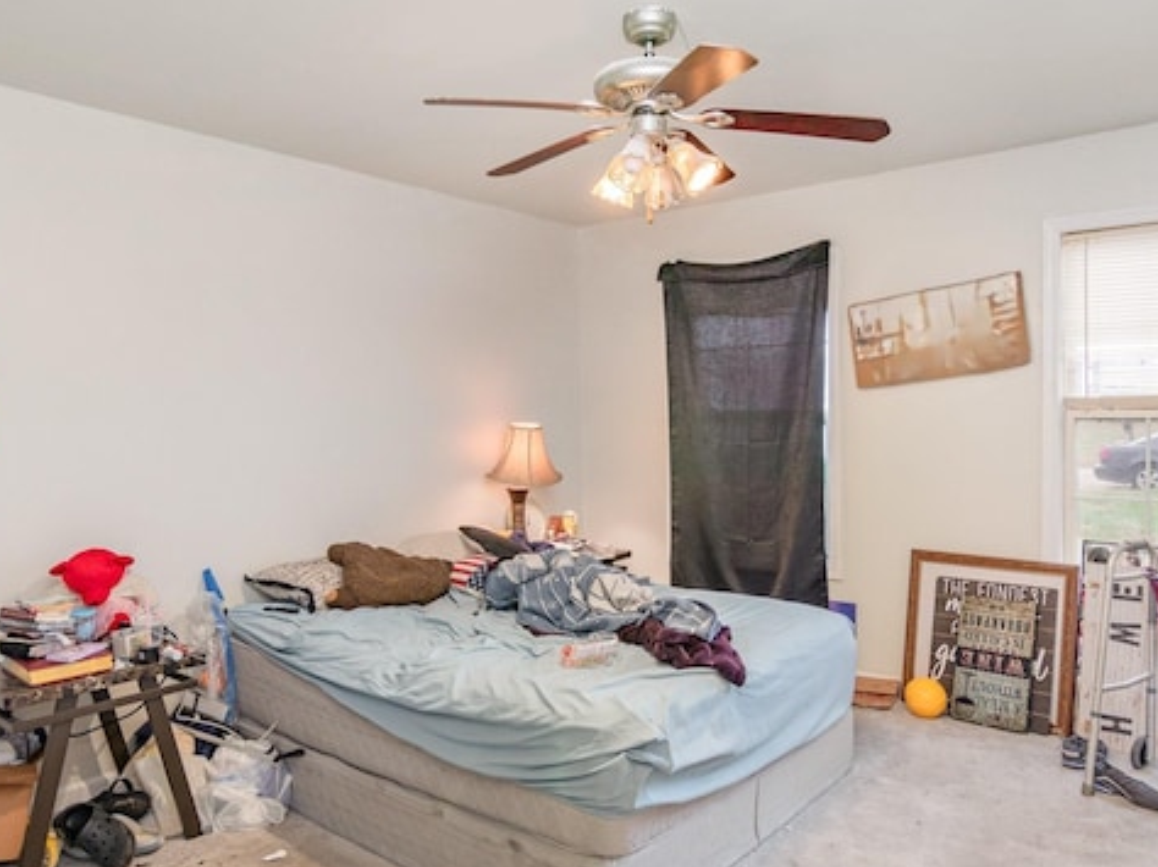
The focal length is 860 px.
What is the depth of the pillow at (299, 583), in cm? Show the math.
Opposite edges: (246, 582), (340, 568)
True size ~ 38.0 cm
Apparent size = sqrt((340 - 246)**2 + (582 - 568)**2) = 95 px
Depth = focal length * true size / apparent size = 860 * 38.0 / 95 = 344.0 cm
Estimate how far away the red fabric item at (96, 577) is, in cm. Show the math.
Opposite edges: (125, 554), (83, 603)
True size ~ 21.9 cm
Apparent size = sqrt((125 - 83)**2 + (603 - 554)**2) = 65 px
Depth = focal length * true size / apparent size = 860 * 21.9 / 65 = 289.8 cm
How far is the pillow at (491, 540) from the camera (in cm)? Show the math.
Opposite edges: (457, 528), (532, 549)
True size ~ 36.4 cm
Apparent size = sqrt((532 - 457)**2 + (549 - 528)**2) = 78 px
Depth = focal length * true size / apparent size = 860 * 36.4 / 78 = 401.3 cm
